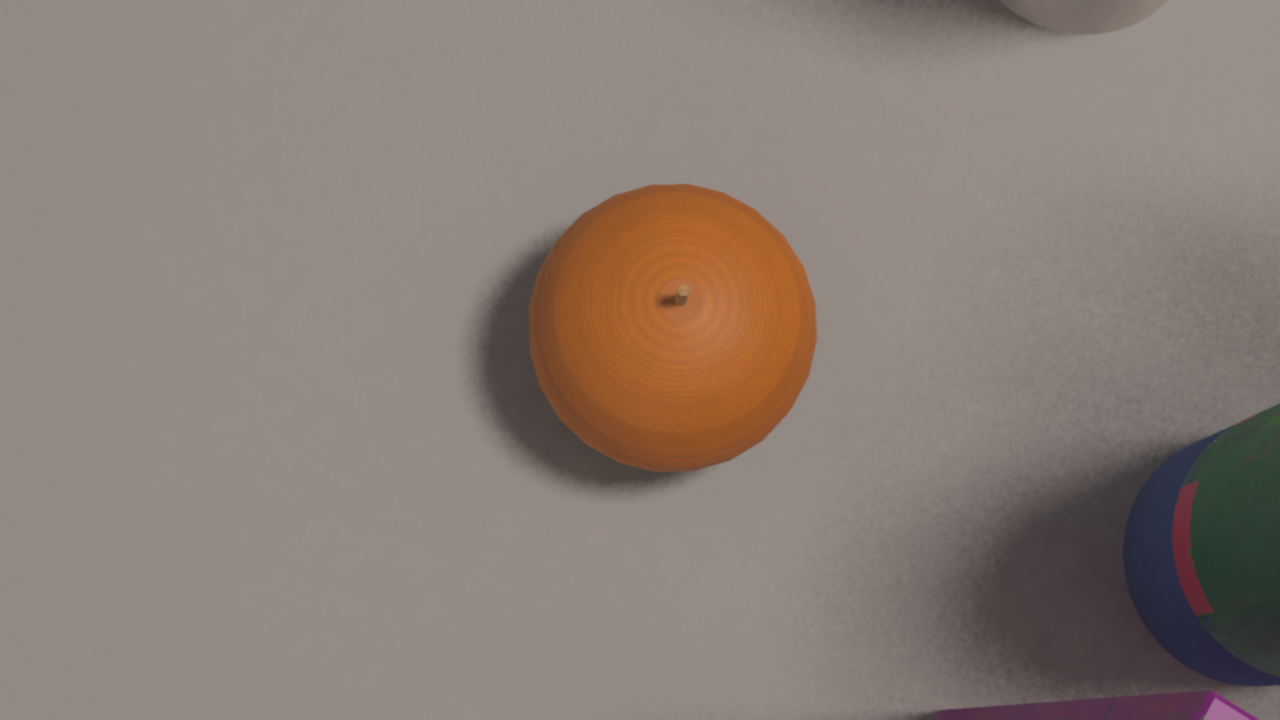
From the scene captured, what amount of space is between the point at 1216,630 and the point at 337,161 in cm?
22.9

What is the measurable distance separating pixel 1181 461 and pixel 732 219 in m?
0.118

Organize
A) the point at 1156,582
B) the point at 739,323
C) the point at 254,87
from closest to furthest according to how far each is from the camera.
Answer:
the point at 739,323 < the point at 1156,582 < the point at 254,87

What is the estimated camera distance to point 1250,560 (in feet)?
1.342

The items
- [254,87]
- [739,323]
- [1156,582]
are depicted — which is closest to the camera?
[739,323]

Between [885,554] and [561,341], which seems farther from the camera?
[885,554]

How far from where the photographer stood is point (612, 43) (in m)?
0.513

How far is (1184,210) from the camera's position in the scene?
20.15 inches

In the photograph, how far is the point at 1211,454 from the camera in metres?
0.449

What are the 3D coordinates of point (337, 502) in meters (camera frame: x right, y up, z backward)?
(-0.071, -0.033, -0.490)

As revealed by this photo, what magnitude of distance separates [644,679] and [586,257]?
103 millimetres

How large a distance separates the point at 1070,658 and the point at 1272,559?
10.1 cm

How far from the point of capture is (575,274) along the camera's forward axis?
0.450 meters

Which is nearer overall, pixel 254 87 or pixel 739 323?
pixel 739 323

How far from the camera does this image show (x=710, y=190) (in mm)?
464

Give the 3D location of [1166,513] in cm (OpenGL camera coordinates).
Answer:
(11.6, -3.4, -46.4)

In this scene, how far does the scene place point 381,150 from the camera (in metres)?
0.506

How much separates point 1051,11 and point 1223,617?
0.513 feet

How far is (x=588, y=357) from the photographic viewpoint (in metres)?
0.446

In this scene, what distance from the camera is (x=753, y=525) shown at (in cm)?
49.3

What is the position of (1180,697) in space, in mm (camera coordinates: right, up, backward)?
(77, -48, -300)

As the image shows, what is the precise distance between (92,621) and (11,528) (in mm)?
29

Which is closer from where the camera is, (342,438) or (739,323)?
(739,323)
